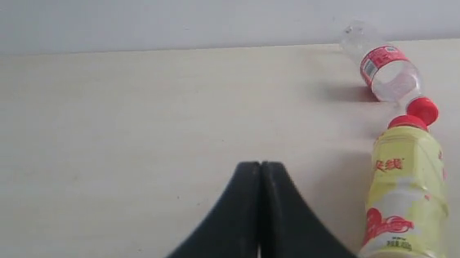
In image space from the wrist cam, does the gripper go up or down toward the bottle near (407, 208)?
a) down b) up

a

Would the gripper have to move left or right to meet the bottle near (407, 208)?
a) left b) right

b

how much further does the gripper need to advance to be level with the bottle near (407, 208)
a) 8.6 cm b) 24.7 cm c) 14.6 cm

c

